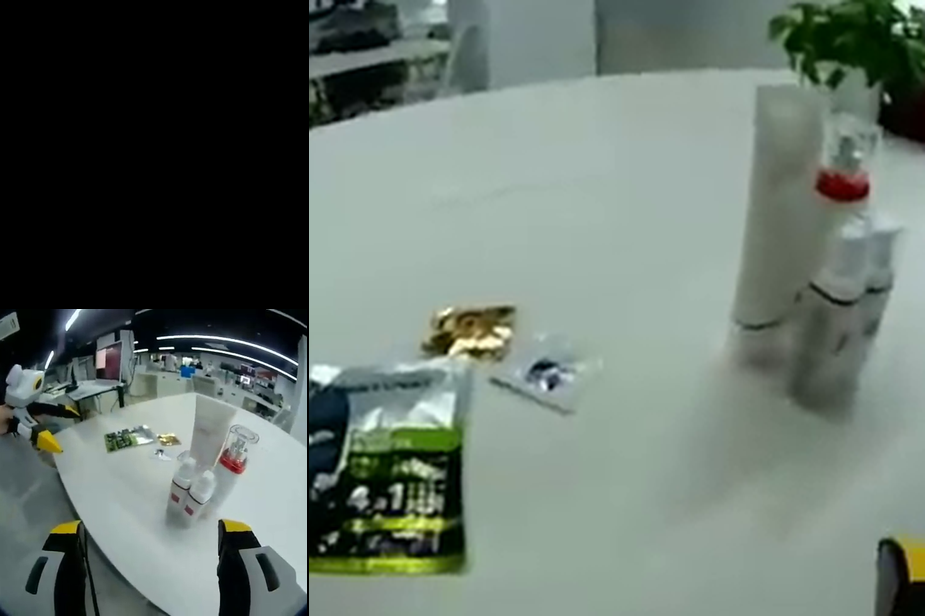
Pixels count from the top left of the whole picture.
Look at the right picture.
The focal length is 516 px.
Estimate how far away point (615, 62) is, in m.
3.509
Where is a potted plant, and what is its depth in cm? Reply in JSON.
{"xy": [867, 40], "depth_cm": 76.8}
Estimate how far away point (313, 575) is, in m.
0.219
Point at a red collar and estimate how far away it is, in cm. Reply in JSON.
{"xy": [843, 185], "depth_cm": 28.5}
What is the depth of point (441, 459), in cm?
28.4
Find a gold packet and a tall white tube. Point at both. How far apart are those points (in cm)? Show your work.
Gold packet: pixel (470, 326), depth ≈ 38.9 cm
Tall white tube: pixel (778, 207), depth ≈ 27.8 cm
Offset in the image plane ≈ 21.0 cm
Depth offset = 38.9 − 27.8 = 11.1 cm
Straight-line distance = √(offset in the image plane² + depth offset²) = √(21.0² + 11.1²) = 23.8 cm
